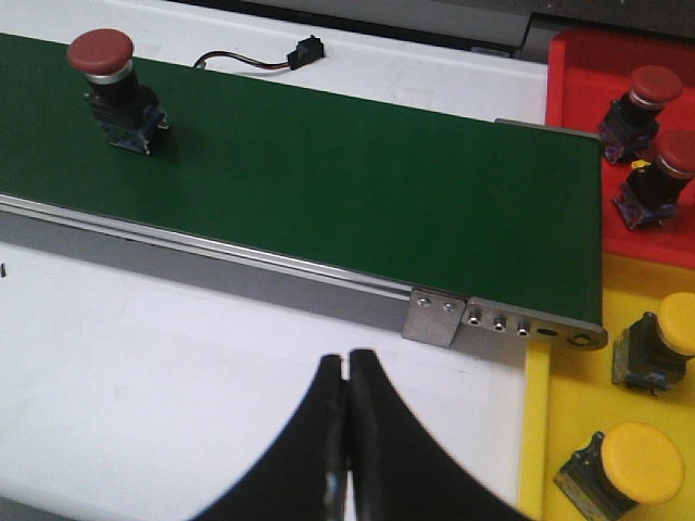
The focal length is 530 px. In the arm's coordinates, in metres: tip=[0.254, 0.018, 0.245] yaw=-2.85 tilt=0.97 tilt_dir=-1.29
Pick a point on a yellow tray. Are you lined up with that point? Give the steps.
Yellow tray: pixel (572, 401)
Spot straight below the gripper: below the picture
Gap right in the picture: about 0.143 m
Gap up in the picture: about 0.078 m
Picture right, in the arm's axes = (cos(yaw), sin(yaw)) = (cos(-2.85), sin(-2.85)) = (-0.958, -0.287)
Picture up, in the arm's axes = (-sin(yaw), cos(yaw)) = (0.287, -0.958)
Move = gap right * picture right + gap up * picture up = 0.143 * (-0.958, -0.287) + 0.078 * (0.287, -0.958) = (-0.115, -0.116) m
Goal = tip + move = (0.254, 0.018) + (-0.115, -0.116) = (0.139, -0.098) m
Length of the move = sqrt((-0.115)^2 + (-0.116)^2) = 0.163 m
Lined up (within 0.02 m)? 0.163 >= 0.02, so no
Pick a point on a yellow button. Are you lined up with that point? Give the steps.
Yellow button: pixel (643, 461)
Spot straight below the gripper: below the picture
Gap right in the picture: about 0.139 m
Gap up in the picture: about 0.023 m
Picture right, in the arm's axes = (cos(yaw), sin(yaw)) = (cos(-2.85), sin(-2.85)) = (-0.958, -0.287)
Picture up, in the arm's axes = (-sin(yaw), cos(yaw)) = (0.287, -0.958)
Move = gap right * picture right + gap up * picture up = 0.139 * (-0.958, -0.287) + 0.023 * (0.287, -0.958) = (-0.127, -0.062) m
Goal = tip + move = (0.254, 0.018) + (-0.127, -0.062) = (0.127, -0.044) m
Length of the move = sqrt((-0.127)^2 + (-0.062)^2) = 0.141 m
Lined up (within 0.02 m)? 0.141 >= 0.02, so no
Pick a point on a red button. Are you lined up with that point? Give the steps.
Red button: pixel (102, 51)
Spot straight below the gripper: below the picture
Gap right in the picture: about -0.142 m
Gap up in the picture: about 0.233 m
Picture right, in the arm's axes = (cos(yaw), sin(yaw)) = (cos(-2.85), sin(-2.85)) = (-0.958, -0.287)
Picture up, in the arm's axes = (-sin(yaw), cos(yaw)) = (0.287, -0.958)
Move = gap right * picture right + gap up * picture up = -0.142 * (-0.958, -0.287) + 0.233 * (0.287, -0.958) = (0.203, -0.182) m
Goal = tip + move = (0.254, 0.018) + (0.203, -0.182) = (0.457, -0.164) m
Length of the move = sqrt(0.203^2 + (-0.182)^2) = 0.273 m
Lined up (within 0.02 m)? 0.273 >= 0.02, so no
